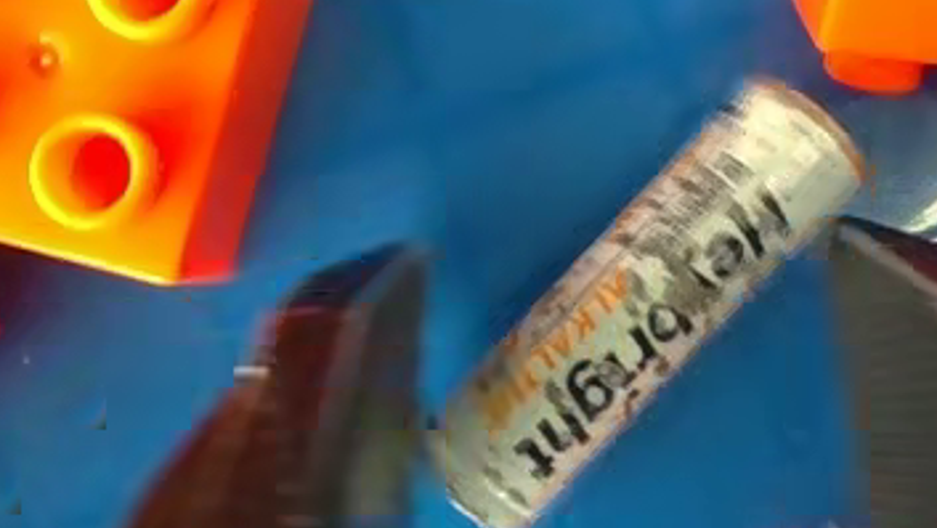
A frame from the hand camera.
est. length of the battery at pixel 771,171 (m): 0.05
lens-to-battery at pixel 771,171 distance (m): 0.09
